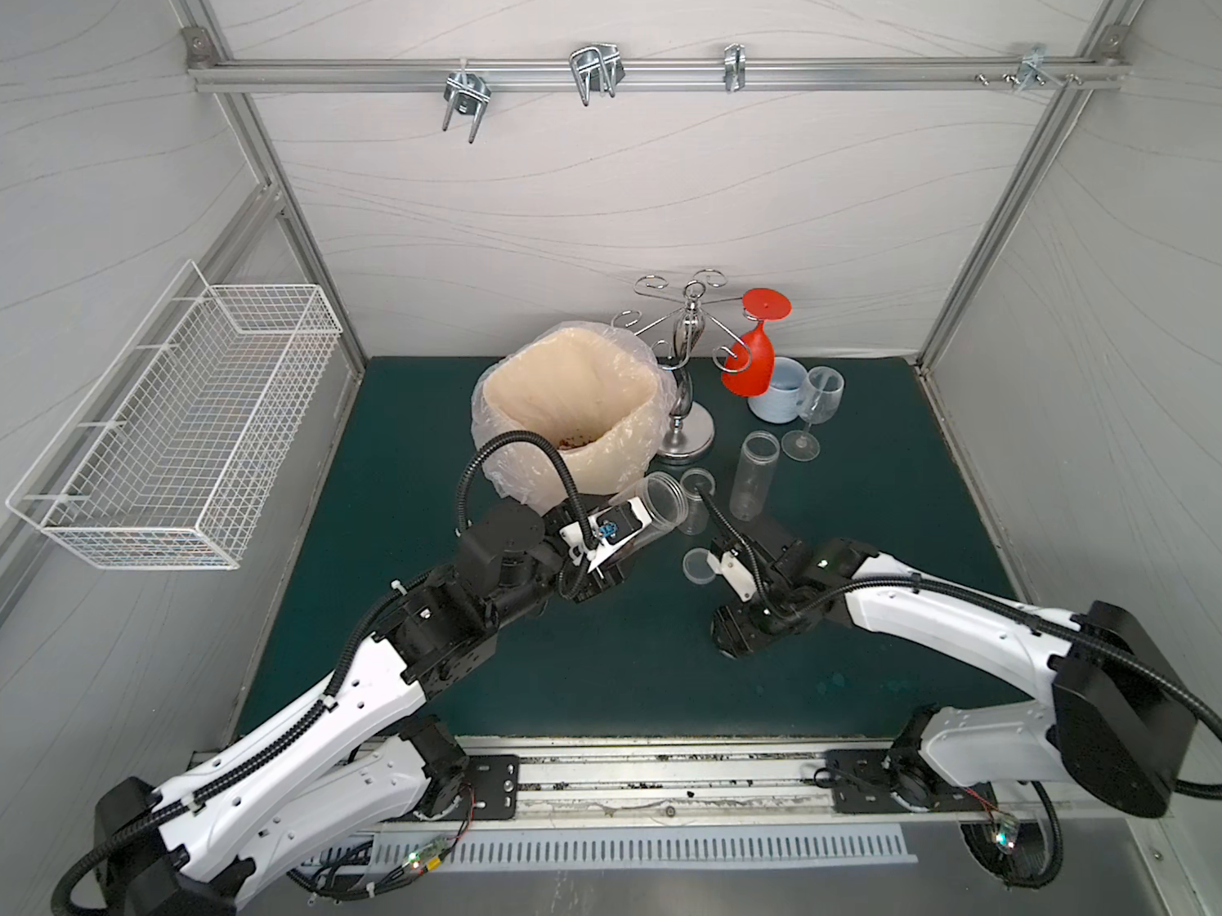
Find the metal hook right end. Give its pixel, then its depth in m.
(1032, 66), 0.780 m
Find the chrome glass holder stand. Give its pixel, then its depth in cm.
(689, 434), 112.5 cm
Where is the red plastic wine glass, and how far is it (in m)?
(741, 376), 1.028 m
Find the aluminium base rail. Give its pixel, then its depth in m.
(749, 784), 0.766 m
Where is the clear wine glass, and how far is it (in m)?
(821, 398), 0.996 m
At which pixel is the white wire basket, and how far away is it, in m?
(178, 453), 0.699 m
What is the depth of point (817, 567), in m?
0.618
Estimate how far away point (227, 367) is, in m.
0.785
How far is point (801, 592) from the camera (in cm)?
61.5
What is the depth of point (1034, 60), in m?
0.780
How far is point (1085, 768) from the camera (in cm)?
45.2
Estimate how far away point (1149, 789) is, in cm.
41.6
